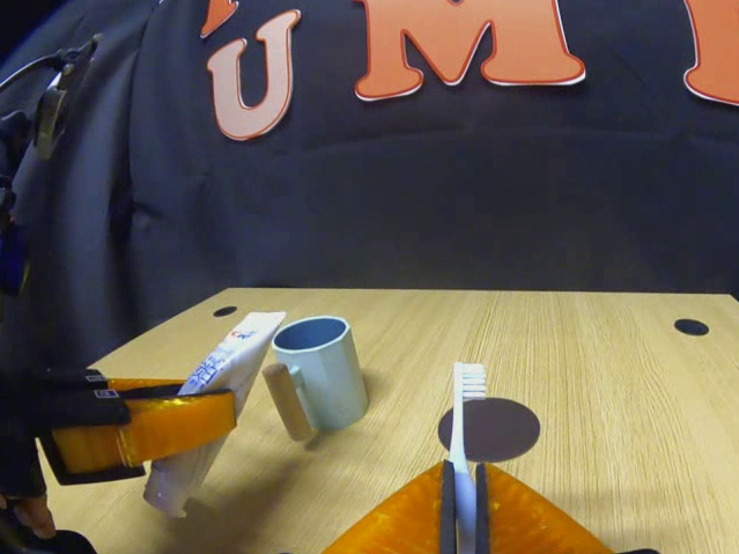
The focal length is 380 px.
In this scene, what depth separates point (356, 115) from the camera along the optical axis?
600 millimetres

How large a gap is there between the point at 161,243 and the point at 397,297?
1.889 feet

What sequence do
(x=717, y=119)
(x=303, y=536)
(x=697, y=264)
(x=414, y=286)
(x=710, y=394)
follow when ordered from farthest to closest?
1. (x=414, y=286)
2. (x=697, y=264)
3. (x=717, y=119)
4. (x=710, y=394)
5. (x=303, y=536)

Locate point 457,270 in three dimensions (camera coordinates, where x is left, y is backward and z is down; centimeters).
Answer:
(-15.2, -63.4, -1.5)

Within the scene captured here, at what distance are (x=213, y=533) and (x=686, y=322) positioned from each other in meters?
0.609

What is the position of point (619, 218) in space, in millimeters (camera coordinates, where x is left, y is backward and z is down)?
(-367, -459, -111)

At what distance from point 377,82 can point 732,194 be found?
61.0cm

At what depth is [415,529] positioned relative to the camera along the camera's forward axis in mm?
86

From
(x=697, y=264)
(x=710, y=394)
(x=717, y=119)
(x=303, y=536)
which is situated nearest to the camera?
(x=303, y=536)

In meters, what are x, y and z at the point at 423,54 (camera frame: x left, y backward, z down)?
(-0.059, -0.494, -0.408)

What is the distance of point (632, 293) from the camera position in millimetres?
491

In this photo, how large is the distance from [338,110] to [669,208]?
0.584 meters

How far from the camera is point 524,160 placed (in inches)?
19.67

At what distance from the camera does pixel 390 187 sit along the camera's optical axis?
0.631 metres

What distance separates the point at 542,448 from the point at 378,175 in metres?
0.542

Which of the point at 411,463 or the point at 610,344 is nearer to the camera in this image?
the point at 411,463

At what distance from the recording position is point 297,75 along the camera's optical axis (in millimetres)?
619

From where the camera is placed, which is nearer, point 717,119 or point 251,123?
point 717,119

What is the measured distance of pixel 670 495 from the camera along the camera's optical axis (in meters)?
0.149

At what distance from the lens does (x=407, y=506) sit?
0.329ft

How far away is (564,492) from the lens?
19.1 centimetres

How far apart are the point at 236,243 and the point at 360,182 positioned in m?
0.326
